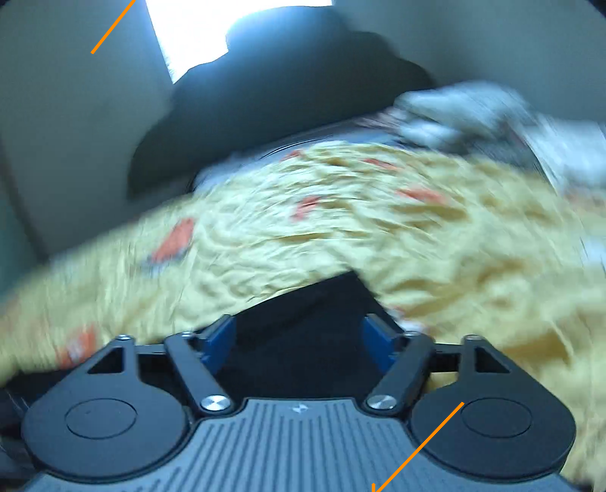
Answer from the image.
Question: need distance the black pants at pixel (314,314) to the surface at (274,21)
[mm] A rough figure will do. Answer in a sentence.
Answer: Taking depth into account, the black pants at pixel (314,314) and the surface at (274,21) are 1596 millimetres apart.

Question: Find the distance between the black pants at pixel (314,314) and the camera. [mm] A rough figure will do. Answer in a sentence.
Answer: Along the camera's viewing axis, the black pants at pixel (314,314) are 259 millimetres out.

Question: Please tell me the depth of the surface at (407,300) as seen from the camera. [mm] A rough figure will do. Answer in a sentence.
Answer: The depth of the surface at (407,300) is 239 millimetres.

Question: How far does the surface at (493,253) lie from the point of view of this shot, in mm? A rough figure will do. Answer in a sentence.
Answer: The surface at (493,253) sits 236 millimetres from the camera.

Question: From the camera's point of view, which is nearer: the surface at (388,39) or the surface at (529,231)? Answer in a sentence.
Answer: Between the surface at (529,231) and the surface at (388,39), the nearer to the camera turns out to be the surface at (529,231).

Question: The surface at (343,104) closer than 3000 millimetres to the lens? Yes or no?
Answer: Yes.

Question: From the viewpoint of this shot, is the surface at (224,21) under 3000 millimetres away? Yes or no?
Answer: Yes.

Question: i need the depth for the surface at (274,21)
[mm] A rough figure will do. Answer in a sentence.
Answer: The surface at (274,21) sits 1144 millimetres from the camera.

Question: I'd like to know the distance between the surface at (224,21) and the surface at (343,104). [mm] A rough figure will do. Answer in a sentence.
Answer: distance from the surface at (224,21) to the surface at (343,104) is roughly 853 millimetres

